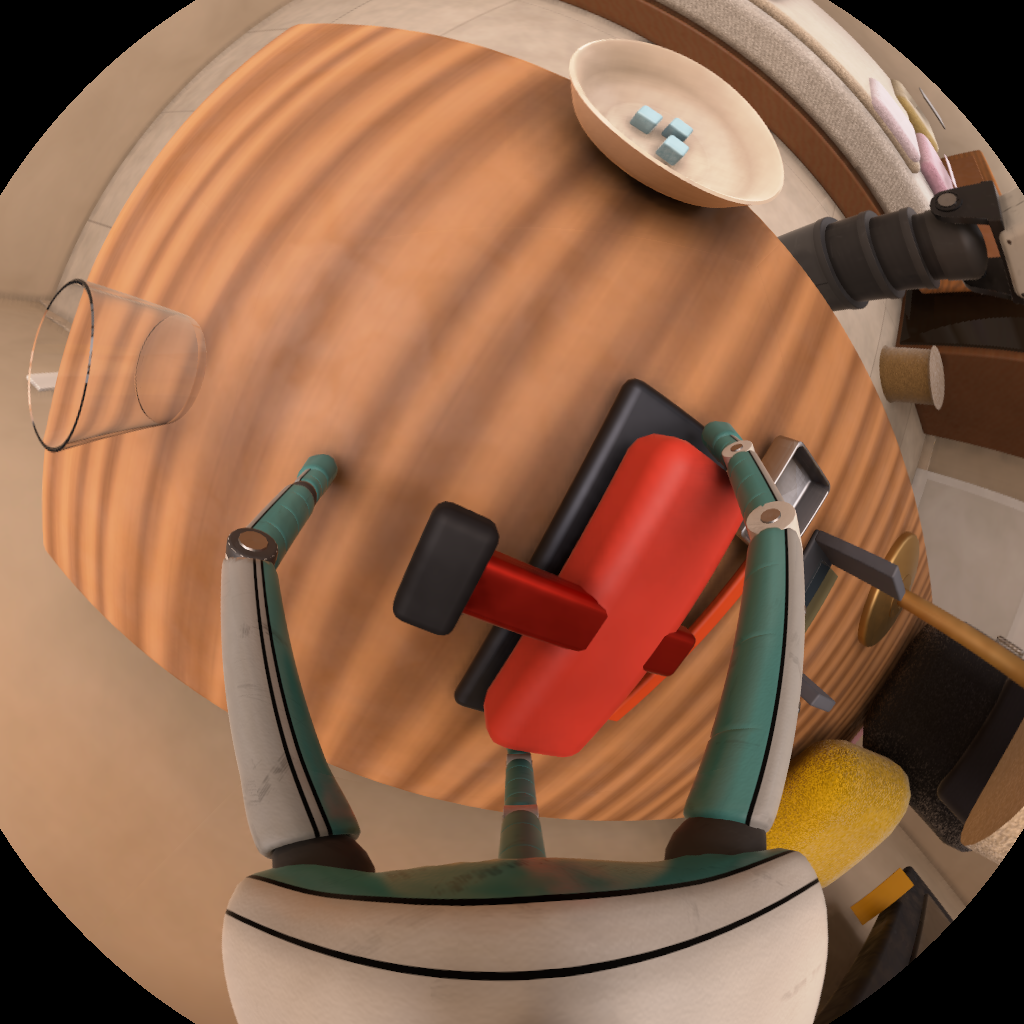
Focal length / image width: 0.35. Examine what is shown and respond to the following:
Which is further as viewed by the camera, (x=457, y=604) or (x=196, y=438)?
(x=196, y=438)

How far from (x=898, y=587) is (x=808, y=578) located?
84mm

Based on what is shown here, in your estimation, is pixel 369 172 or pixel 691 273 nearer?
pixel 369 172

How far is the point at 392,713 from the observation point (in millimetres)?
207

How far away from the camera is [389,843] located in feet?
0.78

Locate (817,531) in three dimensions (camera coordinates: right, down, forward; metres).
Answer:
(0.241, 0.015, 0.215)

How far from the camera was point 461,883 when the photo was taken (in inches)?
0.70

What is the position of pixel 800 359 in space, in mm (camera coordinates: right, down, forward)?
(199, -105, 179)

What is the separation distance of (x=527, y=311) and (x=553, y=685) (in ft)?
0.55

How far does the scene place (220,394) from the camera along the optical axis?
0.14 m

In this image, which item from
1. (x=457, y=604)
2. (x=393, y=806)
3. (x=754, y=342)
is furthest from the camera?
(x=393, y=806)

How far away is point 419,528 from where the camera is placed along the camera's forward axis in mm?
177

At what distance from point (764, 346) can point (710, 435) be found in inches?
4.23

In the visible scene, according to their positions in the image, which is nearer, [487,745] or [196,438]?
[196,438]

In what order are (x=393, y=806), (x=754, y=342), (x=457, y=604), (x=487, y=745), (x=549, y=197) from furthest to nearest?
(x=393, y=806) → (x=487, y=745) → (x=754, y=342) → (x=549, y=197) → (x=457, y=604)

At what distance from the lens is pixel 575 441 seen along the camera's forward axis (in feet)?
0.58

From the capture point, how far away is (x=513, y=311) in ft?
0.51

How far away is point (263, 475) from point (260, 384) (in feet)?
0.15

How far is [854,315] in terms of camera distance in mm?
966

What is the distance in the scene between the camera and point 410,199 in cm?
12.9

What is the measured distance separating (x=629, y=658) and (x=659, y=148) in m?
0.27

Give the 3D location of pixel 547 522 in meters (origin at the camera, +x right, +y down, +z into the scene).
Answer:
(0.018, 0.005, 0.185)

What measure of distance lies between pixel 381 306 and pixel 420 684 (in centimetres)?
21.2
